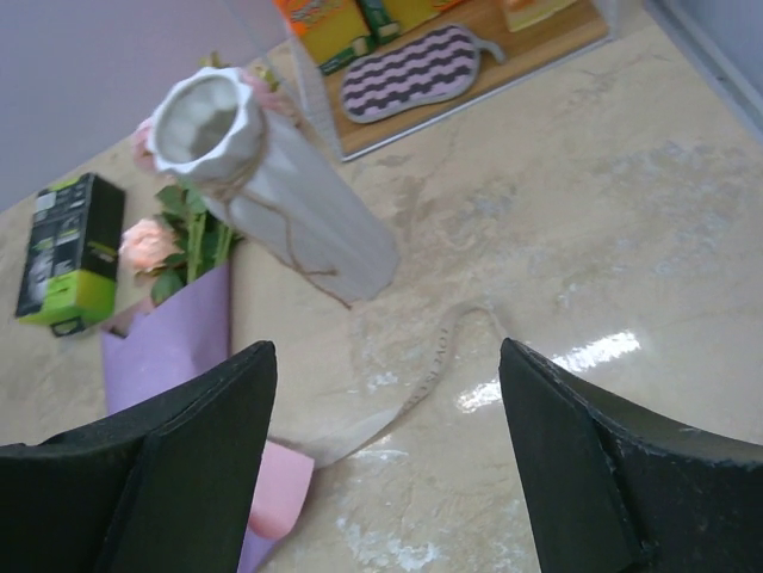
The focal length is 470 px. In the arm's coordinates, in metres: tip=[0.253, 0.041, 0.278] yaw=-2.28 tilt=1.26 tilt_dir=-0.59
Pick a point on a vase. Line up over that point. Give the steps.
Vase: pixel (264, 179)
Going straight down, the gripper lands at: (502, 425)
Offset right in the picture: about -0.102 m
Offset up in the picture: about 0.126 m
Picture right, in the arm's axes = (cos(yaw), sin(yaw)) = (cos(-2.28), sin(-2.28)) = (-0.651, -0.759)
Picture up, in the arm's axes = (-sin(yaw), cos(yaw)) = (0.759, -0.651)
Move = offset right * picture right + offset up * picture up = -0.102 * (-0.651, -0.759) + 0.126 * (0.759, -0.651) = (0.162, -0.005) m
Goal = tip + move = (0.253, 0.041) + (0.162, -0.005) = (0.415, 0.036) m
Length of the move = sqrt(0.162^2 + (-0.005)^2) = 0.162 m
Already lined up (within 0.02 m)? 0.162 >= 0.02, so no
